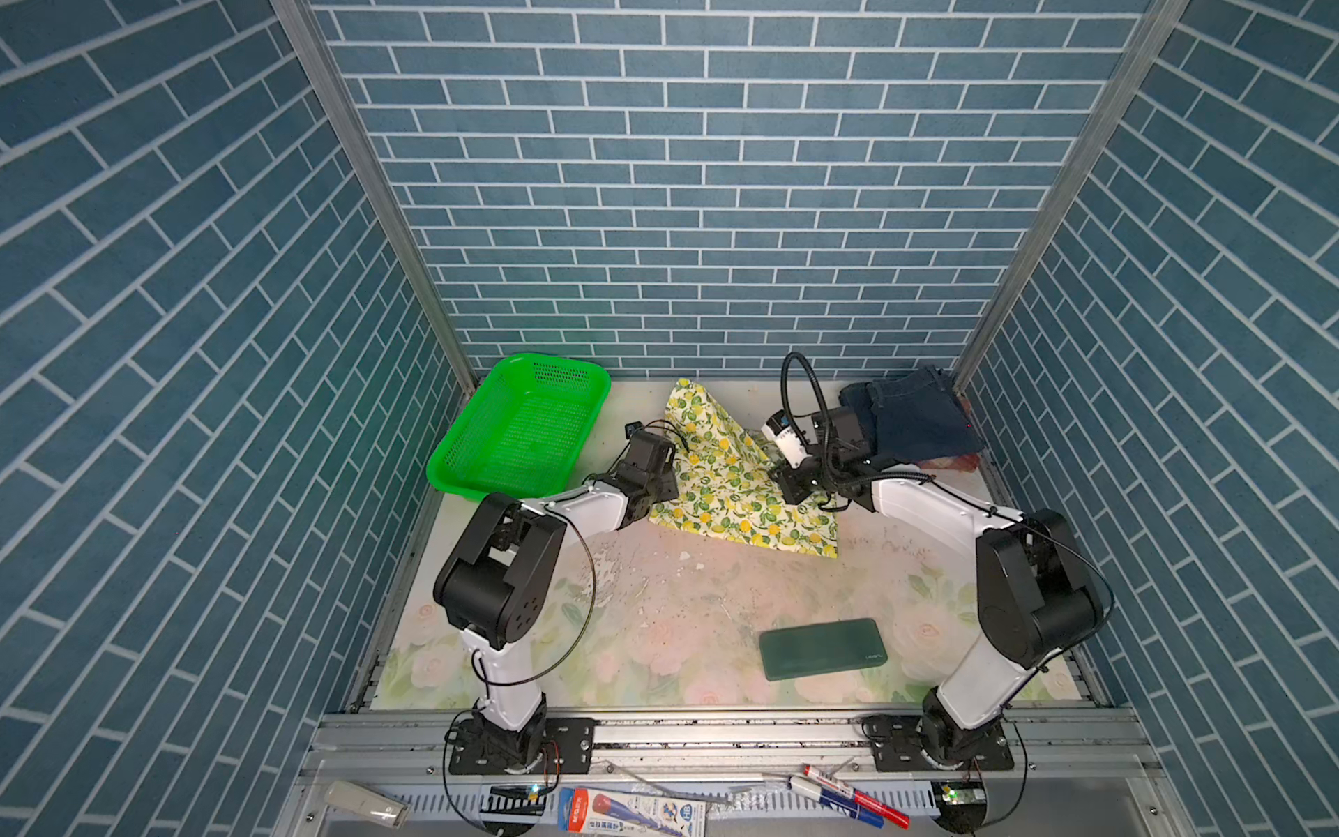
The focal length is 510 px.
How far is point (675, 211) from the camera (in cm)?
96.0
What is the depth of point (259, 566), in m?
0.665
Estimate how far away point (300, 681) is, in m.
0.732
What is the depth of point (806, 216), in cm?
96.2
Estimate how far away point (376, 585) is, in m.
0.912
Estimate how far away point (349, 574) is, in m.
0.838
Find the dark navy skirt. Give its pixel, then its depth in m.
(922, 415), 1.094 m
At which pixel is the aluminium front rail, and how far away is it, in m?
(348, 766), 0.756 m
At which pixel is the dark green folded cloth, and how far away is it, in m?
(853, 643), 0.841 m
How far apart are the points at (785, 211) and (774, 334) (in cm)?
29.2
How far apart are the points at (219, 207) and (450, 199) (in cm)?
37.8
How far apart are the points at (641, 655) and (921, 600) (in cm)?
49.3
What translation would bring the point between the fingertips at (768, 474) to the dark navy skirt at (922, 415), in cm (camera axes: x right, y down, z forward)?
35.0, -11.2, 15.8
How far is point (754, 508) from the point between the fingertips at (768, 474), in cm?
9.5
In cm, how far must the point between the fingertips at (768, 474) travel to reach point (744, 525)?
11.8
